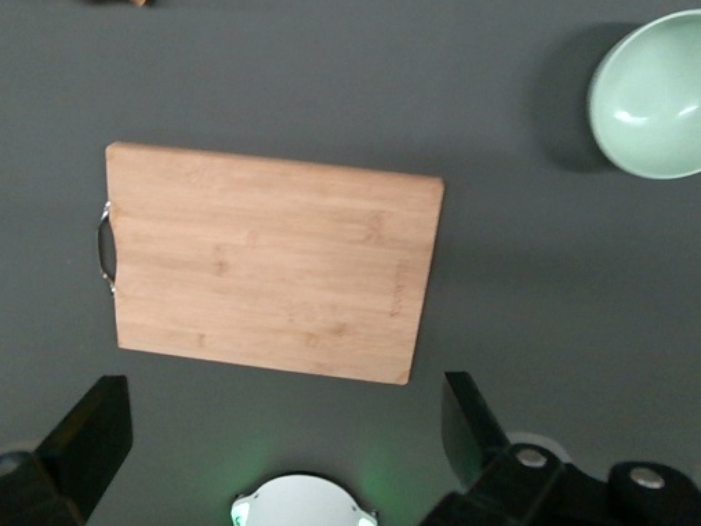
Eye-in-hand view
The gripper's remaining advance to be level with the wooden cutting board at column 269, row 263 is 386 mm.
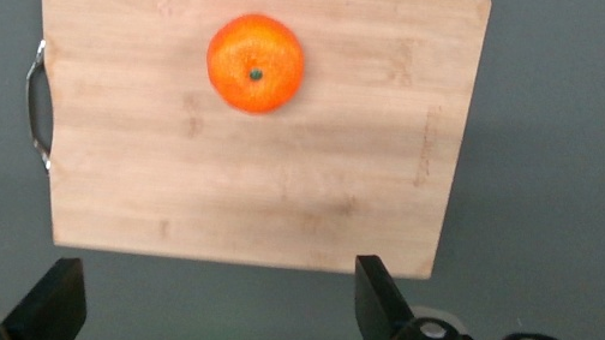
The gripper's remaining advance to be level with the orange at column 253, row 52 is 140 mm.
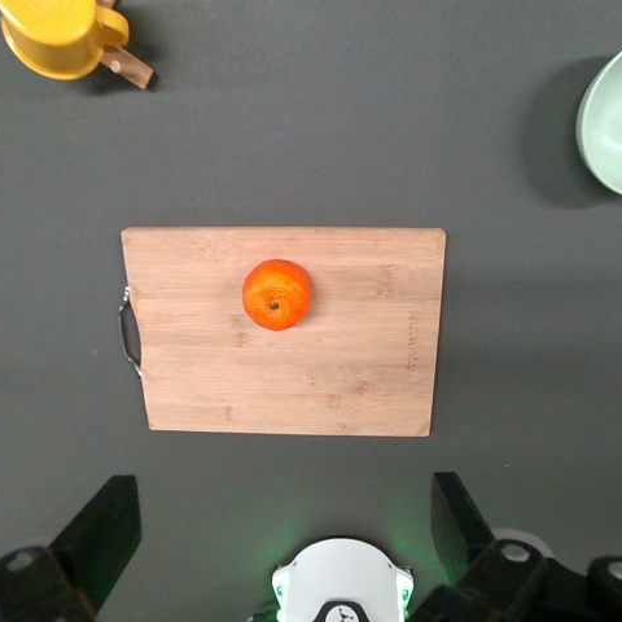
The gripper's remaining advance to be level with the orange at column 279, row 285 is 310 mm.
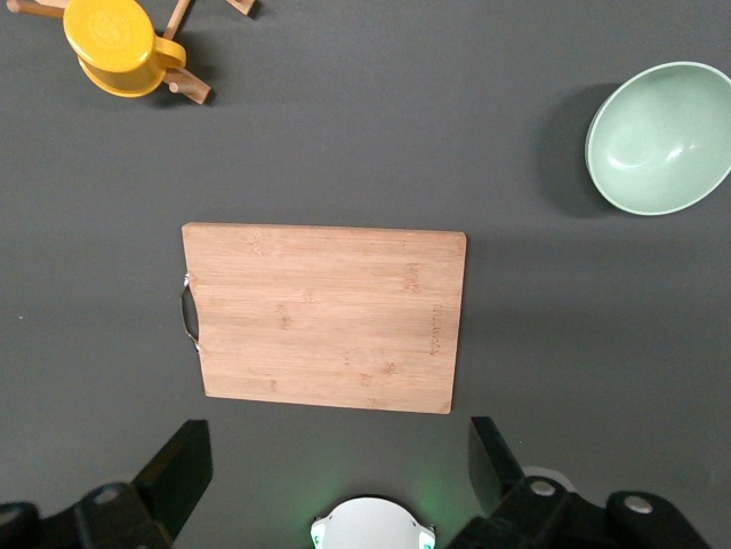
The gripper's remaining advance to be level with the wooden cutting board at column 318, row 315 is 376 mm.
